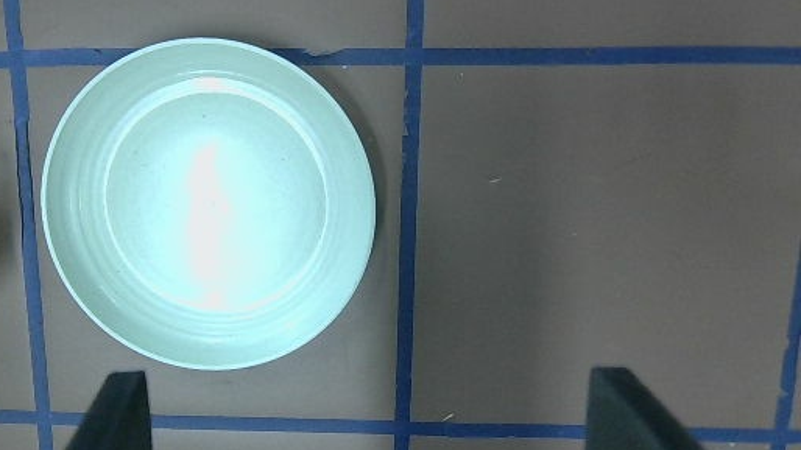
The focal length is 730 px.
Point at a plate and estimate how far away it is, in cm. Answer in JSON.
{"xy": [206, 195], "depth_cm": 44.0}
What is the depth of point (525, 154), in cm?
42.9
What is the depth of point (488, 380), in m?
0.459
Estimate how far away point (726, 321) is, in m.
0.442
